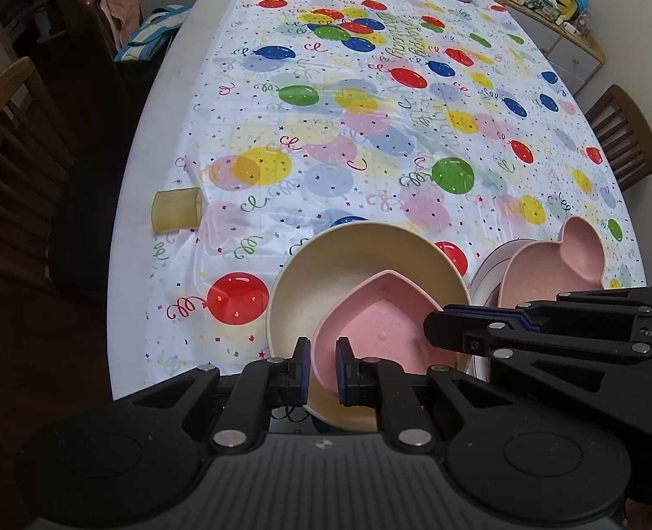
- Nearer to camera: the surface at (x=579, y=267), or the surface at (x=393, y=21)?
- the surface at (x=579, y=267)
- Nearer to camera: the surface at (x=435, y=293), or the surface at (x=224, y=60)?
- the surface at (x=435, y=293)
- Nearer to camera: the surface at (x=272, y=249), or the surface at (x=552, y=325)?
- the surface at (x=552, y=325)
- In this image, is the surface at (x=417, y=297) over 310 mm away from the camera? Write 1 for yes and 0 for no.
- 0
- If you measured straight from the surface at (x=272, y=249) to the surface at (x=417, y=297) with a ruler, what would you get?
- 136 mm
